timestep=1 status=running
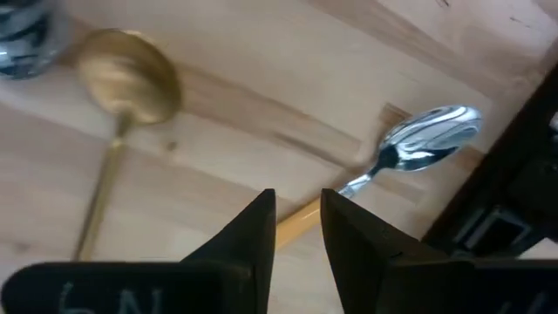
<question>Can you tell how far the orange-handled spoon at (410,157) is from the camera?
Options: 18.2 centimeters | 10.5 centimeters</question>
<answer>18.2 centimeters</answer>
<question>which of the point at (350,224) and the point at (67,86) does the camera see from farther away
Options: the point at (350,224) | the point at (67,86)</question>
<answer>the point at (67,86)</answer>
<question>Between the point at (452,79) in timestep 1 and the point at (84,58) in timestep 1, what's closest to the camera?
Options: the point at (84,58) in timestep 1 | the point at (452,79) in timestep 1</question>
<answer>the point at (84,58) in timestep 1</answer>
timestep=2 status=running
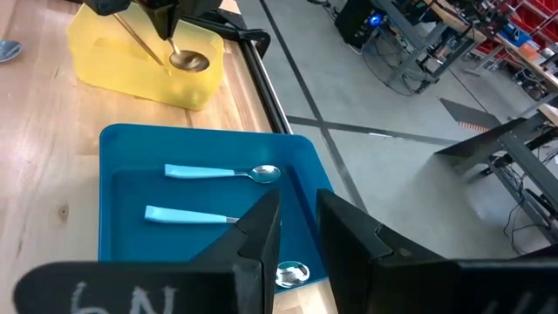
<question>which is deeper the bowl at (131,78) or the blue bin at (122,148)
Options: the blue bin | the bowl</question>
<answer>the bowl</answer>
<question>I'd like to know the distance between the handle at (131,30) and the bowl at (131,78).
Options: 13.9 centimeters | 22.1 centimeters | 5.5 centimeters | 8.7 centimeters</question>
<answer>8.7 centimeters</answer>
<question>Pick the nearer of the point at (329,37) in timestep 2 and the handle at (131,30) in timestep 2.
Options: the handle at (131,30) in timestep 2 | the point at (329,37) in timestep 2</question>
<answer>the handle at (131,30) in timestep 2</answer>
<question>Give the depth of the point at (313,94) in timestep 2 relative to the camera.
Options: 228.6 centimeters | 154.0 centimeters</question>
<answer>228.6 centimeters</answer>
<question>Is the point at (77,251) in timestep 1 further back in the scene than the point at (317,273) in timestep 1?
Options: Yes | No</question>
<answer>No</answer>
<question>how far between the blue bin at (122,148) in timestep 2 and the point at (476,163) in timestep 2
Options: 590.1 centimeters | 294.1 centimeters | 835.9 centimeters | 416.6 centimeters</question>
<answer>294.1 centimeters</answer>
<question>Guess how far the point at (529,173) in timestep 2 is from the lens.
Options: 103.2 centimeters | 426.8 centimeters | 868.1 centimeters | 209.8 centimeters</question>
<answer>209.8 centimeters</answer>
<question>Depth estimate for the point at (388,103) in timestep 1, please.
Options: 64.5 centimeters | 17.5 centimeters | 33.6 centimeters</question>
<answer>17.5 centimeters</answer>
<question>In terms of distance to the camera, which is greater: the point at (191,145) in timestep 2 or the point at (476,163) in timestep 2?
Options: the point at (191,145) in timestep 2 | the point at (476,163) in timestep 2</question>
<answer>the point at (476,163) in timestep 2</answer>
